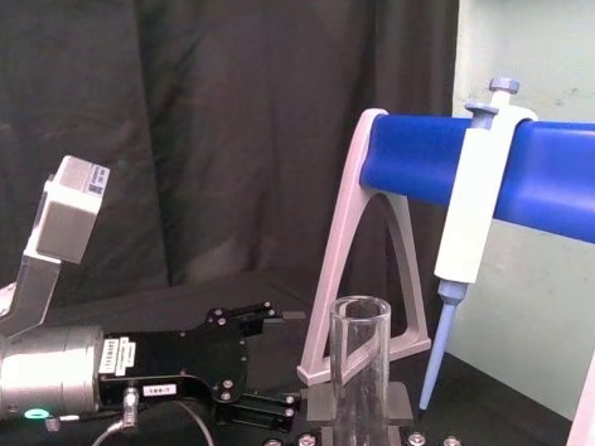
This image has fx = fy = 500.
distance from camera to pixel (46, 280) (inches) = 10.7
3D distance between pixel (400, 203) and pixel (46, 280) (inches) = 13.6
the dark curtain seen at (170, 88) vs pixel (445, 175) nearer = pixel (445, 175)
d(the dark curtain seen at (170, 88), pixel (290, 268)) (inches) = 13.8
